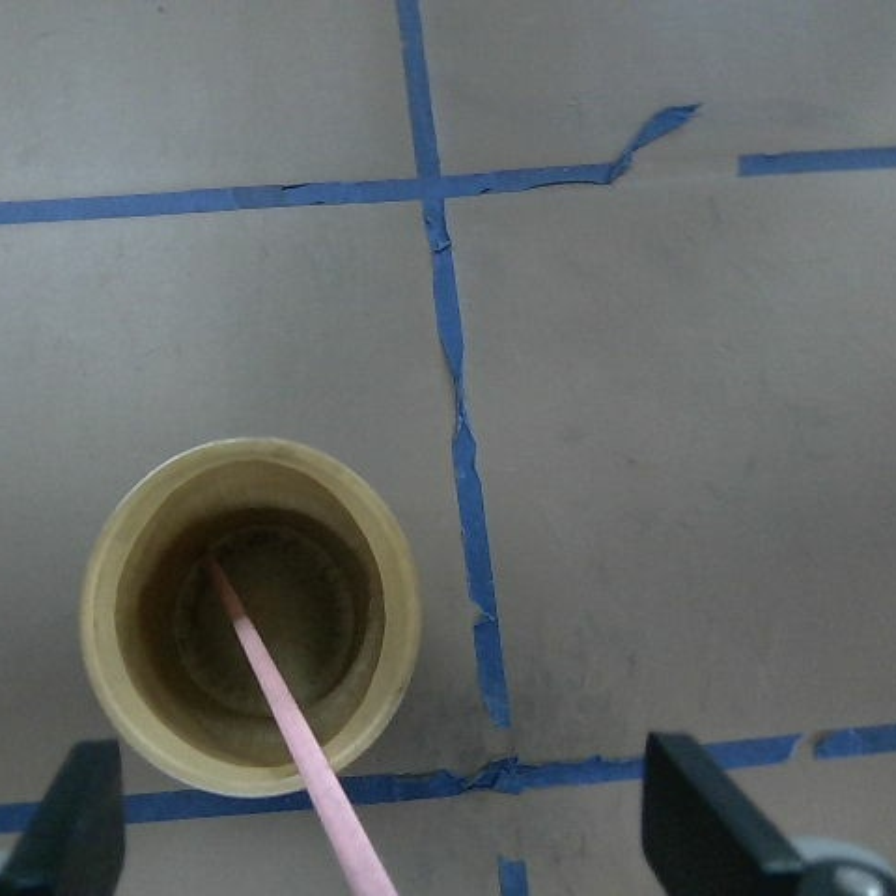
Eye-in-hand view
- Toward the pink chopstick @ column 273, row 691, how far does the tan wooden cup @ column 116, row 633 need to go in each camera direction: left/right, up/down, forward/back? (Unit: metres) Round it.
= 0.04 to the right / 0.02 down / 0.01 forward
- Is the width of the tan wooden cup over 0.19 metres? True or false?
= False
